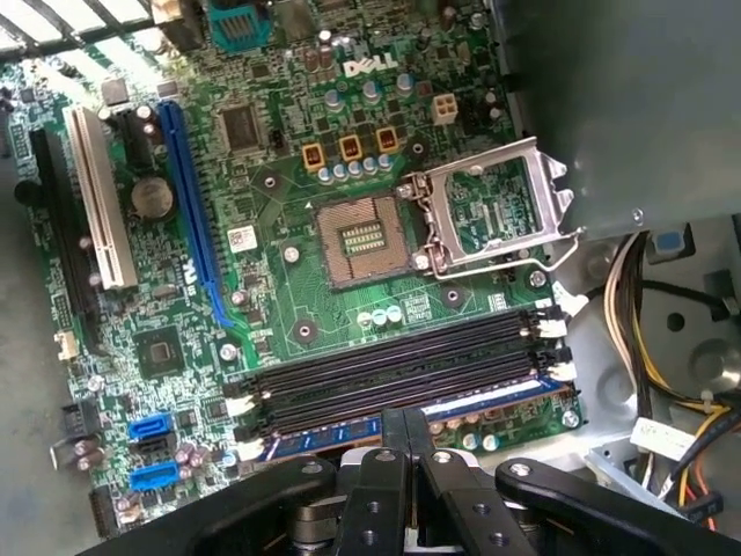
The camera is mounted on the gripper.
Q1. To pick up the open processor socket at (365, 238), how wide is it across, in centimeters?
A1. About 3.9 cm.

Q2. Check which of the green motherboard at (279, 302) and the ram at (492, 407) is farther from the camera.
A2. The green motherboard is more distant.

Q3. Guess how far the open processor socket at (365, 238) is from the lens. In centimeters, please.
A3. Maybe 22.7 cm.

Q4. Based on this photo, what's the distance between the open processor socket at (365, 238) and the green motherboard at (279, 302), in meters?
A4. About 0.053 m apart.

